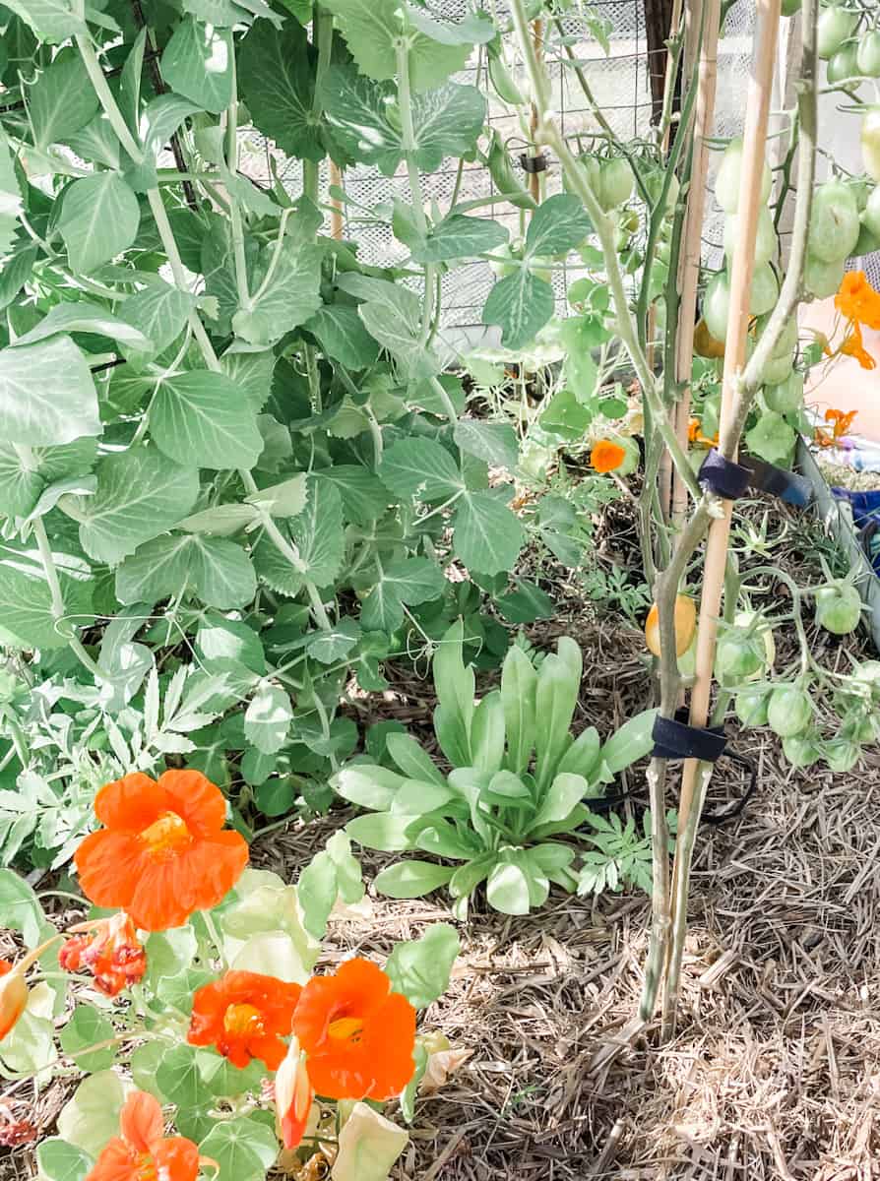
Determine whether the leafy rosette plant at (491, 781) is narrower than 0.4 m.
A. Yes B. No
A.
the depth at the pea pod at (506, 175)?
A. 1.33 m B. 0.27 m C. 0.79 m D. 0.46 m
A.
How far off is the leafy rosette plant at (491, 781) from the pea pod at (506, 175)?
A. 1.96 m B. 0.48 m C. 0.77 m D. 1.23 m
B.
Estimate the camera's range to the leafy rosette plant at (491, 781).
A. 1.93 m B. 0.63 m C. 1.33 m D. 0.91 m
C.
